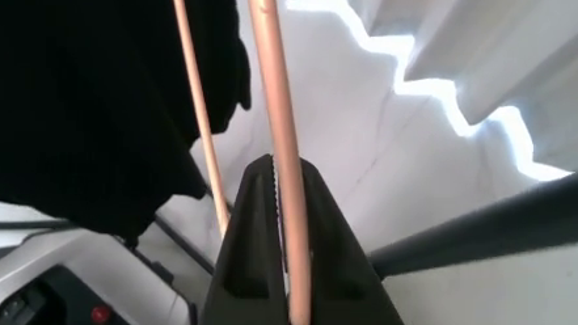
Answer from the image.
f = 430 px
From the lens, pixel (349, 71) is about 48 inches away.
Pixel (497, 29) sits 39 inches from the camera.
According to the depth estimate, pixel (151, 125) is 20 inches from the camera.
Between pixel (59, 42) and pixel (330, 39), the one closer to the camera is pixel (59, 42).
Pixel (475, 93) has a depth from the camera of 46 inches.
